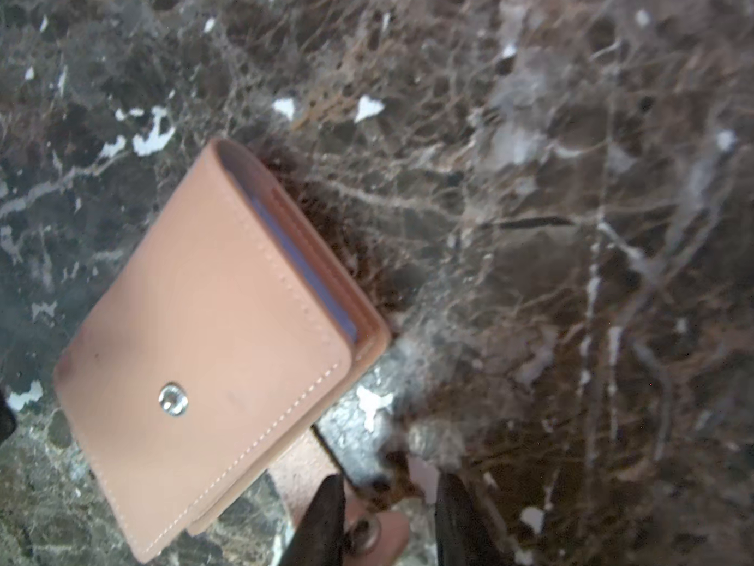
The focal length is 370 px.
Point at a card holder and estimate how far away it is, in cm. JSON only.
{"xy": [211, 357], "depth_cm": 9.8}
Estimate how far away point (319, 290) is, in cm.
8.9
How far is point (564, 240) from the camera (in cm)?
8.8
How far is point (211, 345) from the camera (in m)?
0.097
